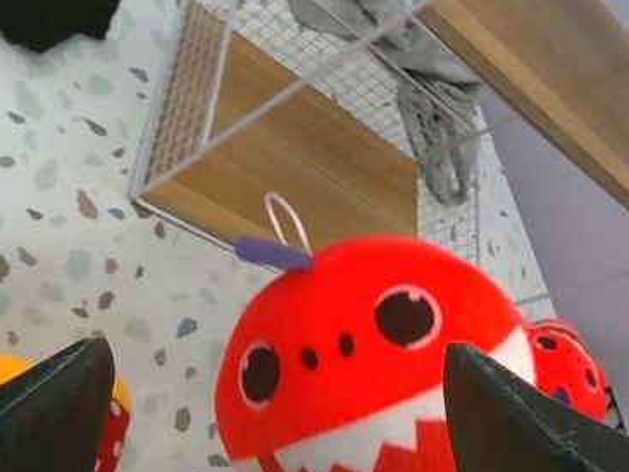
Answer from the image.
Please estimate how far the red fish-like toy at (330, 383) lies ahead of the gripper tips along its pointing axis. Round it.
3 centimeters

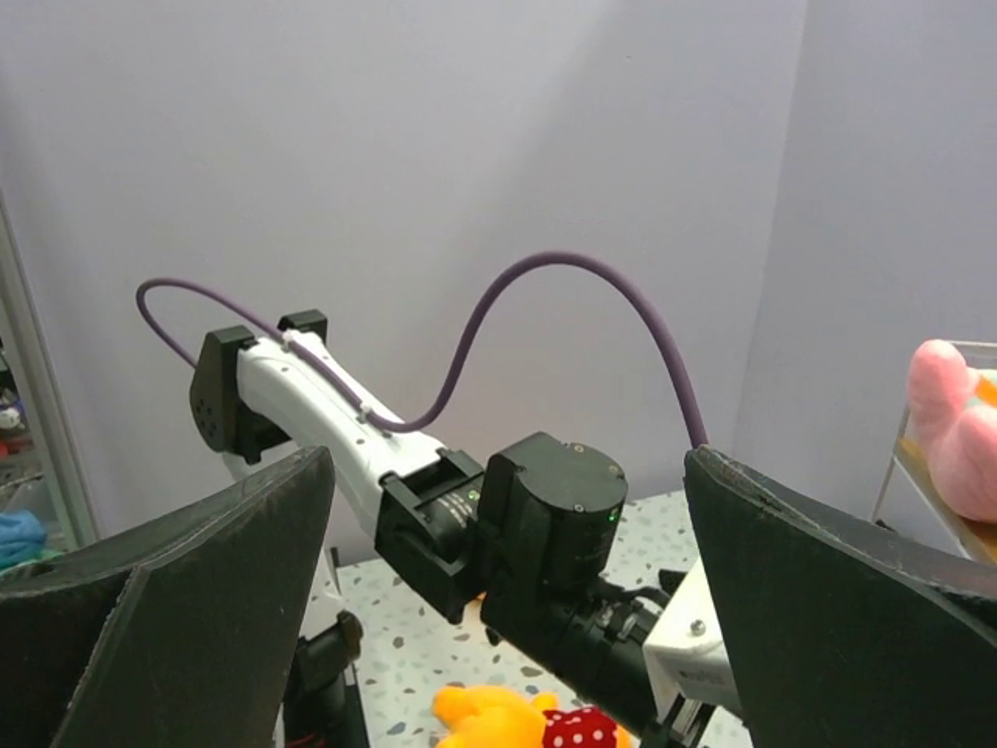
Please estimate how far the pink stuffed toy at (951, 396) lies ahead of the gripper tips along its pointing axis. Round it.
11 centimeters

